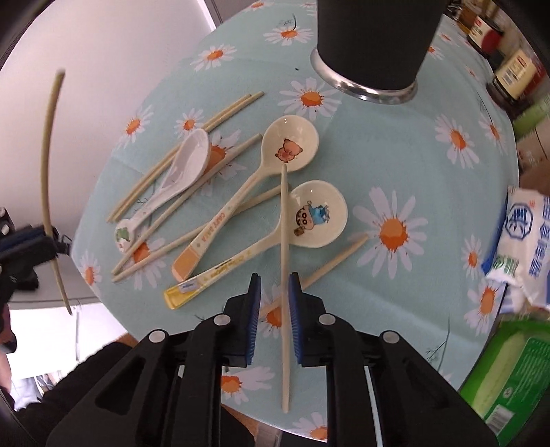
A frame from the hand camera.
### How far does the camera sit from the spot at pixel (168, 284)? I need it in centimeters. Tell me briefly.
About 15.6 cm.

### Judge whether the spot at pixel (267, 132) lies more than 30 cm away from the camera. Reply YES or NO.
NO

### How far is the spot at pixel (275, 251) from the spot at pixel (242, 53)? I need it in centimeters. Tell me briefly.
Roughly 23.0 cm in a straight line.

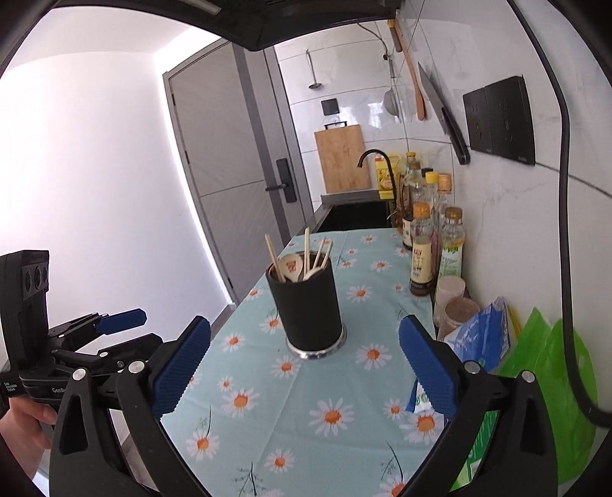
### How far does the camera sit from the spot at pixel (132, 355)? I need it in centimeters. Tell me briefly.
About 12.2 cm.

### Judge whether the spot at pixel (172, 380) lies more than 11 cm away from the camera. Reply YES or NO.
NO

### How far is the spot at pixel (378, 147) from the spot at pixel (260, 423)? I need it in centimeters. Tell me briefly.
Roughly 127.2 cm in a straight line.

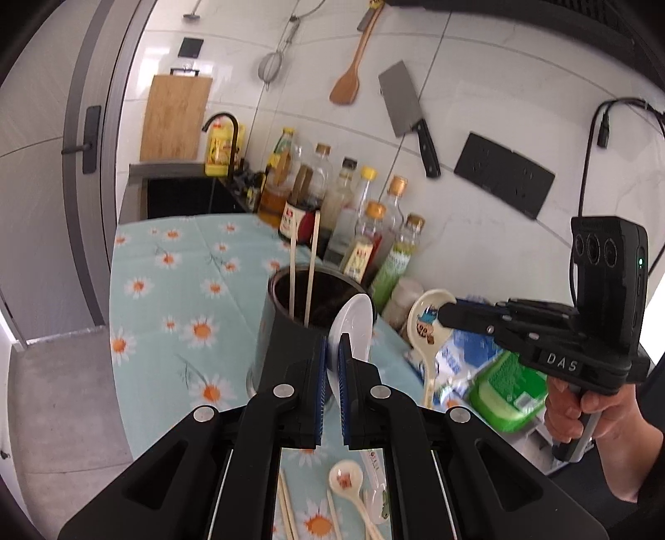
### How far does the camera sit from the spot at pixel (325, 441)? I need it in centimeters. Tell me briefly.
About 26.8 cm.

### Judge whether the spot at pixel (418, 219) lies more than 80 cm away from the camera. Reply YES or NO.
NO

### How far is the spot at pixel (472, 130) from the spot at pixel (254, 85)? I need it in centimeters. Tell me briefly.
Roughly 94.6 cm in a straight line.

